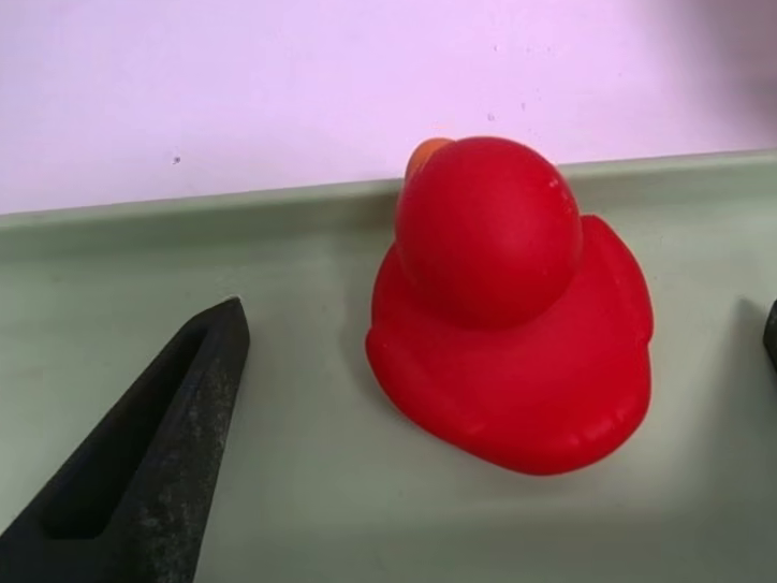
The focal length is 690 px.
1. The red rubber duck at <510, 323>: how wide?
approx. 45mm
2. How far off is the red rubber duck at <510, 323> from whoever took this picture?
approx. 104mm
